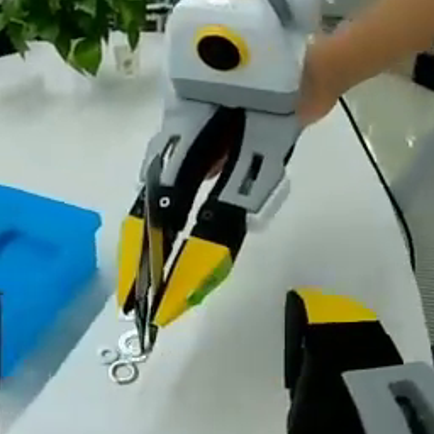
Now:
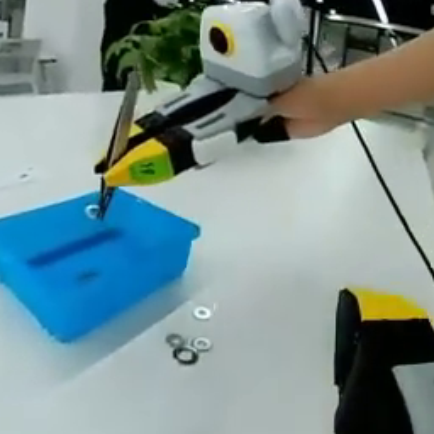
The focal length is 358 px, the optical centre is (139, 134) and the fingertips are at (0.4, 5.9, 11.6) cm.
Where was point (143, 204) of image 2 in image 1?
[31, 197]
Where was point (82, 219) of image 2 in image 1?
out of view
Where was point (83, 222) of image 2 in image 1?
out of view
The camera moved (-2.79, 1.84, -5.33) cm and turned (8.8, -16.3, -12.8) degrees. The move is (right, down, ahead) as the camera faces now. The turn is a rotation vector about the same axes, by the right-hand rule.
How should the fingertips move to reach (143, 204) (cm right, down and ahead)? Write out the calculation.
In image 1: (31, 197)
Lens distortion: small
With the camera's turn undone = (31, 197) rotated by (-8.8, 16.3, 12.8) degrees = (116, 237)
Shift in y = 237 − 204 = 33 px
Pixels from centre = 237 − 134 = 103 px
Depth = (focal length × move down − pixels from centre × move ahead) / shift = (358 × 1.84 − 103 × (-5.33)) / 33 = (658.72 − (-548.99)) / 33 = 1207.71 / 33 = 36.6 cm
Right of the camera = (x − centre x) × depth / focal length = (143 − 139) × 36.6 / 358 = 0.4 cm
Down from the camera = (y − centre y) × depth / focal length = (204 − 134) × 36.6 / 358 = 7.2 cm
Offset = (right, down, depth) − fingertips = (0.4, 7.2, 36.6) − (0.4, 5.9, 11.6) = (0.0, 1.3, 25.0) cm
If I closed now, would that point be between the fingertips? no
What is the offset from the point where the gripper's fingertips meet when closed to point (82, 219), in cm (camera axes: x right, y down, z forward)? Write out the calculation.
In image 1: out of view, so can't triangulate
Depth ≈ 36.5 cm
Right of the camera ≈ -6.0 cm
Down from the camera ≈ 8.9 cm
Offset = (right, down, depth) − fingertips = (-6.0, 8.9, 36.5) − (0.4, 5.9, 11.6) = (-6.4, 3.0, 24.9) cm
If I closed now, would that point be between the fingertips? no
